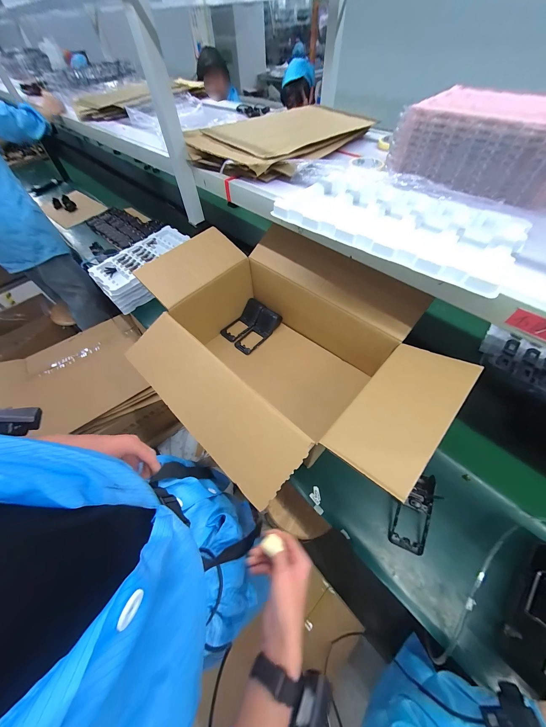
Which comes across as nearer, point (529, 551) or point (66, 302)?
point (529, 551)

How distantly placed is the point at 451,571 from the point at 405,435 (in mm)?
404

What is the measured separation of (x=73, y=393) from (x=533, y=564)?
169.3 centimetres

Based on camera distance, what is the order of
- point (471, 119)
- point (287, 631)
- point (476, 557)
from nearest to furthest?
point (287, 631)
point (471, 119)
point (476, 557)

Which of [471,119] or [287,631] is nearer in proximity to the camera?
[287,631]

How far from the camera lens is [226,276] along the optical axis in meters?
0.74

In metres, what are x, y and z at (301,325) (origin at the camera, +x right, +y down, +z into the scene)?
(0.098, -0.131, 0.822)

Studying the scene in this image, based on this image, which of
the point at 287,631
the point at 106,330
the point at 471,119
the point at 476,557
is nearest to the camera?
the point at 287,631

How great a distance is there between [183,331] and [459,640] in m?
0.89

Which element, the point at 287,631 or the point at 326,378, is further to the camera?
the point at 326,378

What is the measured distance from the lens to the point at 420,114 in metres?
0.51

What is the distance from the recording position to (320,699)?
290 mm

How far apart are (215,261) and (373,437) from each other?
0.63 meters

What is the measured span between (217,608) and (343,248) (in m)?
0.64

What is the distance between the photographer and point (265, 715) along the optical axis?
273mm

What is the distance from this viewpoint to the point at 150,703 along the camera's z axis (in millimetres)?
167

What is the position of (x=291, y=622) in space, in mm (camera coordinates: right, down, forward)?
(25, 347, 322)

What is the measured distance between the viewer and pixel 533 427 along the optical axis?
0.74 m

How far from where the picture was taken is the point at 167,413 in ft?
3.75

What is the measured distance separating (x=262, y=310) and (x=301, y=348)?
198 millimetres

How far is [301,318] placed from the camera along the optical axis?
0.81m

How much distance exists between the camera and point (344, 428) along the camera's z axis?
456 millimetres

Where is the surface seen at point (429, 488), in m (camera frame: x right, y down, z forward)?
(0.395, 0.315, 0.607)
